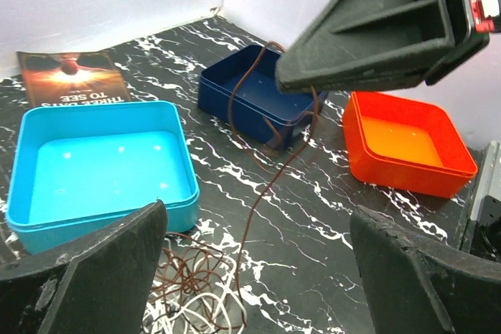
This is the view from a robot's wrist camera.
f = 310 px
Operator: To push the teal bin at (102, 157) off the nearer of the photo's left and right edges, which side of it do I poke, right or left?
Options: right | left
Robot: right
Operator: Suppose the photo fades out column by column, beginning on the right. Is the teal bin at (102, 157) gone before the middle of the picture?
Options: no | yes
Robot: no
